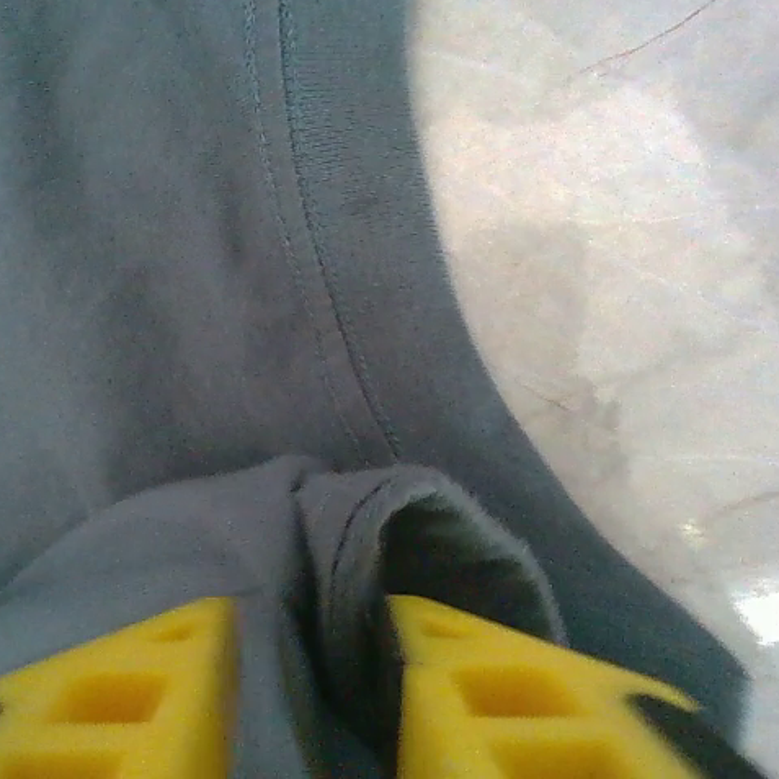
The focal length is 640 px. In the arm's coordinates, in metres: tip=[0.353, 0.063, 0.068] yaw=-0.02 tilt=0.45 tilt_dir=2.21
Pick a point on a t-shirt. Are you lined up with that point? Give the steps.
T-shirt: pixel (79, 289)
Spot straight below the gripper: (309, 628)
Offset right in the image ~ -0.066 m
Offset up in the image ~ 0.052 m
Image right, in the arm's axes = (cos(yaw), sin(yaw)) = (cos(-0.02), sin(-0.02)) = (1.000, -0.020)
Image up, in the arm's axes = (-sin(yaw), cos(yaw)) = (0.020, 1.000)
Move = offset right * image right + offset up * image up = -0.066 * (1.000, -0.020) + 0.052 * (0.020, 1.000) = (-0.065, 0.053) m
Target = tip + move = (0.353, 0.063) + (-0.065, 0.053) = (0.288, 0.116) m
Distance to move = sqrt((-0.065)**2 + 0.053**2) = 0.084 m
Lined up (within 0.02 m)? 0.084 >= 0.02, so no
